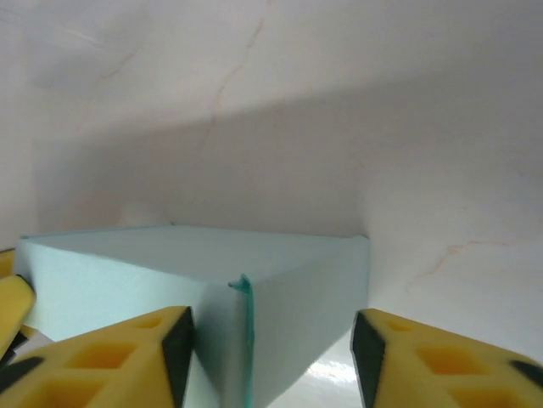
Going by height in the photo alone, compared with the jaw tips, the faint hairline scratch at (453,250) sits higher.
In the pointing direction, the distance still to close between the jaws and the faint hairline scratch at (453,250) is 5.7cm.
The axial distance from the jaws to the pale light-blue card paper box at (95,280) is 3.2cm.
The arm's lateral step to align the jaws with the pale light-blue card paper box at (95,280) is 7.0cm to the left.
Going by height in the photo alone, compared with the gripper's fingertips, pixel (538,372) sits lower.
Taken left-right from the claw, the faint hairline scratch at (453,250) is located 8.2cm to the right.
